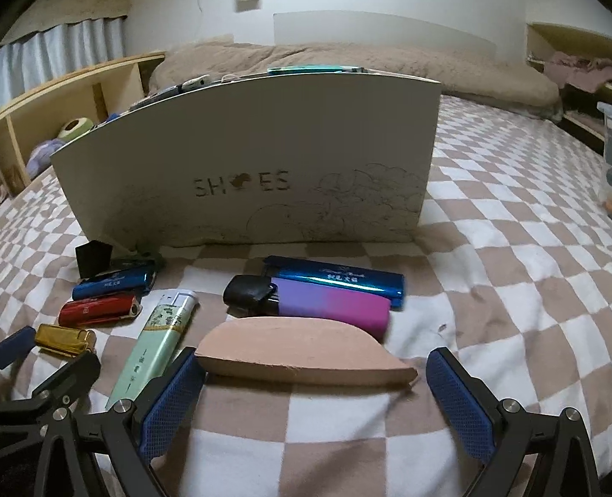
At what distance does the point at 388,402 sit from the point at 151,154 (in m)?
0.190

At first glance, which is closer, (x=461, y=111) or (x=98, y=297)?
(x=98, y=297)

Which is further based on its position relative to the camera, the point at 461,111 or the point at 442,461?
the point at 461,111

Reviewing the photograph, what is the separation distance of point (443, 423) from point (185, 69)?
1268 mm

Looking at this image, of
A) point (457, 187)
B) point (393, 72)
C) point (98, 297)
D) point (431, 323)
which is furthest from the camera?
point (393, 72)

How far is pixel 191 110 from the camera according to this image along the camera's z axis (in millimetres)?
125

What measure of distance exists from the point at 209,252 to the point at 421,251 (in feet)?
0.485

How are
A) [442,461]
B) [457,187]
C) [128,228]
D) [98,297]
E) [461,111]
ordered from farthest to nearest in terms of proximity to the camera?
[461,111] → [457,187] → [128,228] → [98,297] → [442,461]

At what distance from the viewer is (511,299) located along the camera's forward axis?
0.116 m

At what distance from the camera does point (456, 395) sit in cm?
7.0

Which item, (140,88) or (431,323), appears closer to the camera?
(431,323)

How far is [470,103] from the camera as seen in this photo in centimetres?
75.6

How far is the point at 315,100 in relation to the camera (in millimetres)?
123

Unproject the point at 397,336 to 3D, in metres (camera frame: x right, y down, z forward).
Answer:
(0.042, 0.041, 0.112)

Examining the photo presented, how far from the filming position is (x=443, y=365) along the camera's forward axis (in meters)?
0.082

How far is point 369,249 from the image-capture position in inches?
6.76

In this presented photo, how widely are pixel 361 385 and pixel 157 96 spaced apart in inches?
10.21

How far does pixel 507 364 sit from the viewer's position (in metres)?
0.087

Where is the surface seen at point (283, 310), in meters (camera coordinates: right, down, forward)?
(-0.010, 0.028, 0.117)

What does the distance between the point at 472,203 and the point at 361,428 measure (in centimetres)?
21.6

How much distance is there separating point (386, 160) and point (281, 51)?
1.100m

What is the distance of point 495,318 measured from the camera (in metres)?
0.109

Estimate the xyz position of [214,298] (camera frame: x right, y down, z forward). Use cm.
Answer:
(-5.2, 2.7, 13.9)
